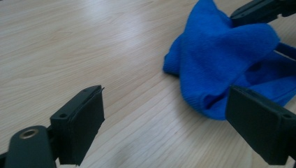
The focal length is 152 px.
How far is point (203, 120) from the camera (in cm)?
15.5
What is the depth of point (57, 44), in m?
0.220
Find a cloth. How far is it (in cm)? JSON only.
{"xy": [223, 59], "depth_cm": 15.3}
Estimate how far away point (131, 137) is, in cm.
14.2
